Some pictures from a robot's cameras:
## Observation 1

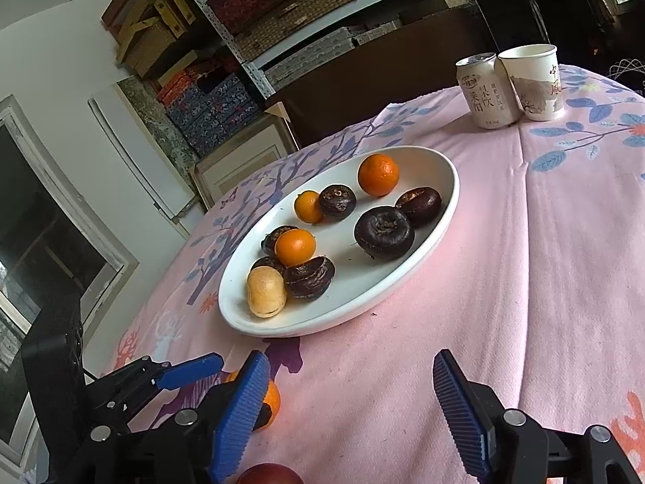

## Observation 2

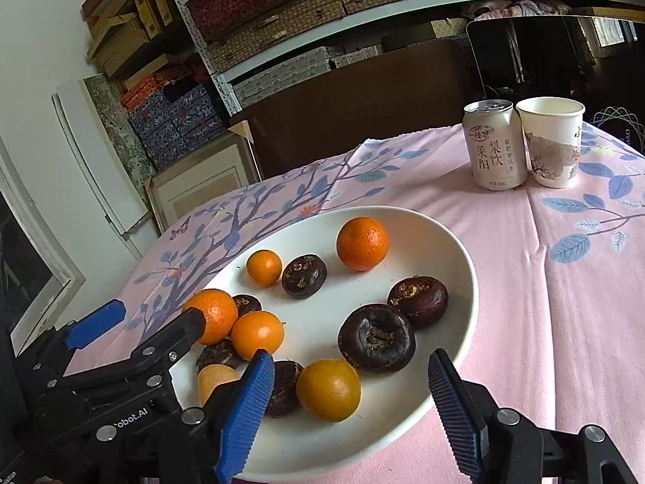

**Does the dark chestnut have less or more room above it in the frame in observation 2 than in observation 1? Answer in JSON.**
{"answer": "more"}

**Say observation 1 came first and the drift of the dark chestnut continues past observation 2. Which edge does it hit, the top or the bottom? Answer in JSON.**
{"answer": "the bottom"}

